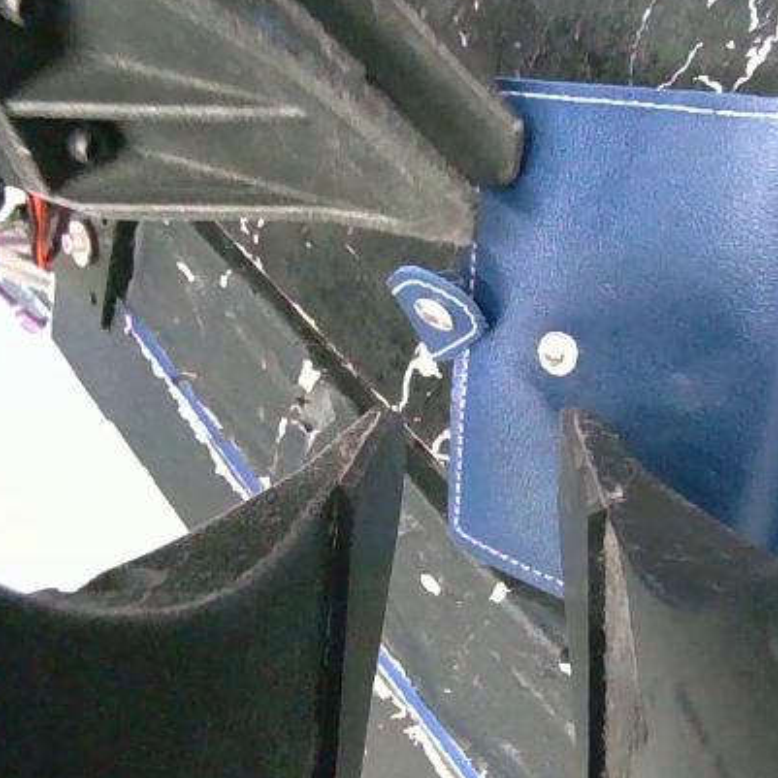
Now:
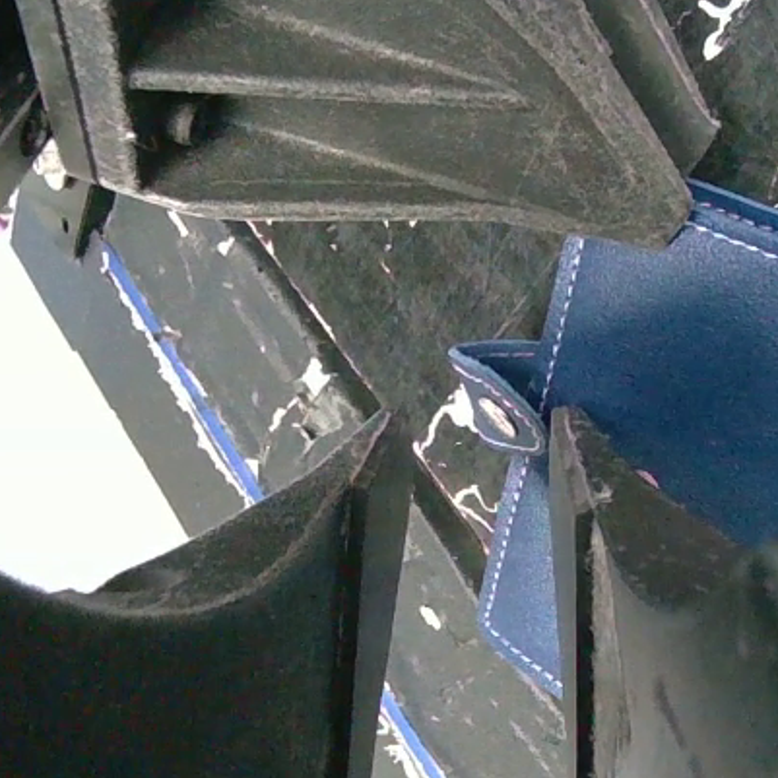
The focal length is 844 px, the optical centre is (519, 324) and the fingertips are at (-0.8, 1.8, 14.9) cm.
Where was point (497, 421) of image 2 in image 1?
[436, 318]
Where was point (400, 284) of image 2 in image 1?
[363, 260]
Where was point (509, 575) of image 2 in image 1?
[468, 470]
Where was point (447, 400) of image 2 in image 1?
[413, 355]
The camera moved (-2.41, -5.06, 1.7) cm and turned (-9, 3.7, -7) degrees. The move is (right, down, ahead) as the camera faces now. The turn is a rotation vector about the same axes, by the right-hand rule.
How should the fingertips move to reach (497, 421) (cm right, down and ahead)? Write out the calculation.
Match in image 1: (436, 318)
Lens distortion: small
Without the rotation = (436, 318) rotated by (9, -3.7, 7) degrees = (389, 170)
Shift in y = 170 − 421 = -251 px
Pixels from centre = 170 − 324 = -154 px
Depth = (focal length × move down − pixels from centre × move ahead) / shift = (844 × (-5.06) − (-154) × 1.7) / (-251) = (-4270.64 − (-261.8)) / (-251) = -4008.84 / (-251) = 16.0 cm
Right of the camera = (x − centre x) × depth / focal length = (497 − 519) × 16.0 / 844 = -0.4 cm
Down from the camera = (y − centre y) × depth / focal length = (421 − 324) × 16.0 / 844 = 1.8 cm
From the fingertips = (right, down, depth) − fingertips = (-0.4, 1.8, 16.0) − (-0.8, 1.8, 14.9) = (0.4, 0.0, 1.1) cm
Between the fingers? maybe
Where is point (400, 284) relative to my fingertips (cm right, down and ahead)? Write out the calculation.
Match in image 1: (363, 260)
Lens distortion: small
Without the rotation = (363, 260) rotated by (9, -3.7, 7) degrees = (319, 99)
Shift in y = 99 − 284 = -185 px
Pixels from centre = 99 − 324 = -225 px
Depth = (focal length × move down − pixels from centre × move ahead) / shift = (844 × (-5.06) − (-225) × 1.7) / (-185) = (-4270.64 − (-382.5)) / (-185) = -3888.14 / (-185) = 21.0 cm
Right of the camera = (x − centre x) × depth / focal length = (400 − 519) × 21.0 / 844 = -3.0 cm
Down from the camera = (y − centre y) × depth / focal length = (284 − 324) × 21.0 / 844 = -1.0 cm
From the fingertips = (right, down, depth) − fingertips = (-3.0, -1.0, 21.0) − (-0.8, 1.8, 14.9) = (-2.2, -2.8, 6.1) cm
Between the fingers? no
